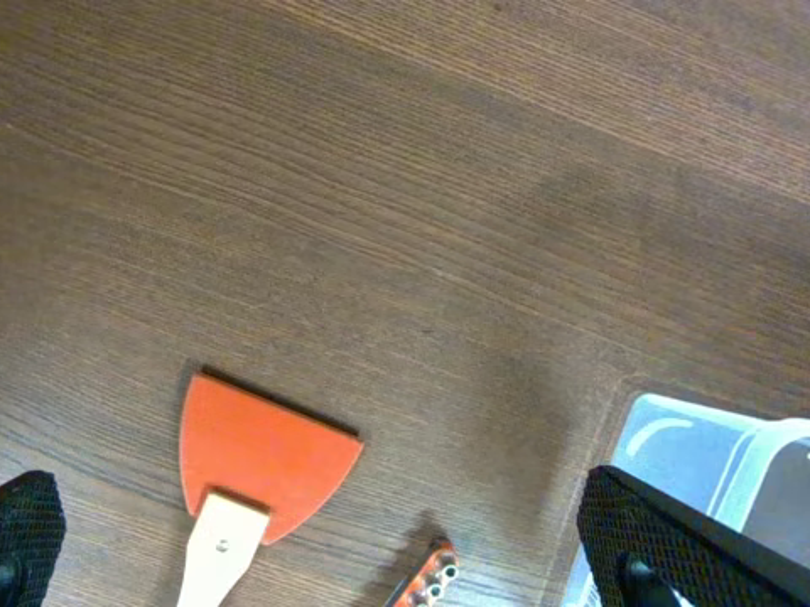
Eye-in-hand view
**What's the distance from the claw tips to the orange scraper at (269, 461)? Tell me briefly.**
20.5 centimeters from the fingertips.

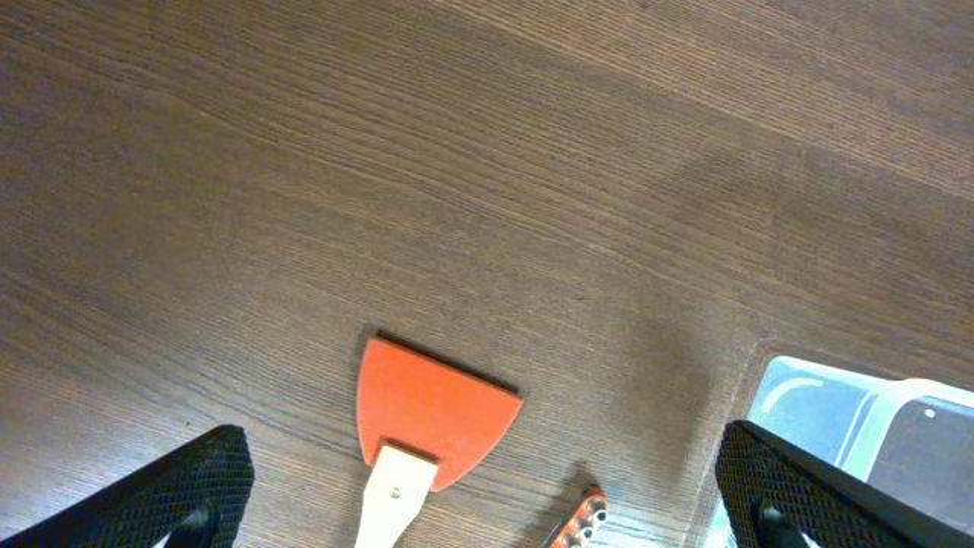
**What's the distance from the claw tips to the orange scraper at (437, 416)? Tell me briefly.**
20.5 centimeters from the fingertips.

